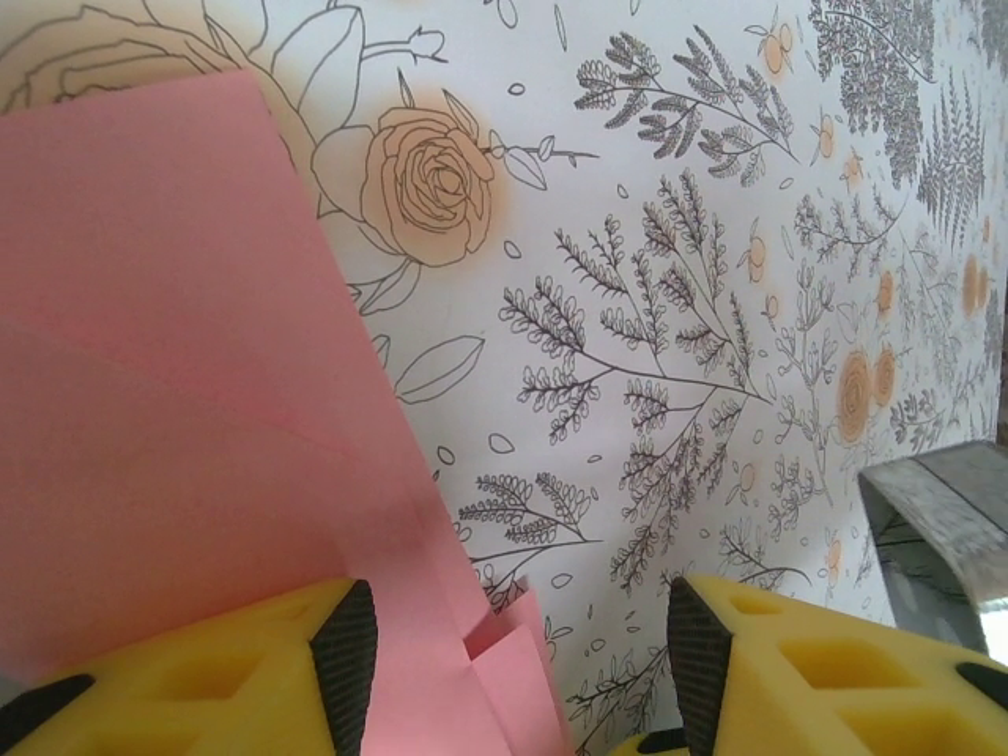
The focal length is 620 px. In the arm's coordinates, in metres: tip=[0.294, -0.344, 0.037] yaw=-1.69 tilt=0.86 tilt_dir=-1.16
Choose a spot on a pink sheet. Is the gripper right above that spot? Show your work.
Pink sheet: at (211, 455)
Spot straight below the gripper: (441, 570)
Error right in the picture ≈ -0.038 m
Error up in the picture ≈ 0.027 m
Picture right, in the arm's axes = (cos(yaw), sin(yaw)) = (cos(-1.69), sin(-1.69)) = (-0.119, -0.993)
Picture up, in the arm's axes = (-sin(yaw), cos(yaw)) = (0.993, -0.119)
Move = error right × picture right + error up × picture up = -0.038 × (-0.119, -0.993) + 0.027 × (0.993, -0.119) = (0.031, 0.035) m
Target = tip + move = (0.294, -0.344) + (0.031, 0.035) = (0.325, -0.309) m
Distance to move = √(0.031² + 0.035²) = 0.047 m
Lined up (within 0.02 m)? 0.047 ≥ 0.02, so no
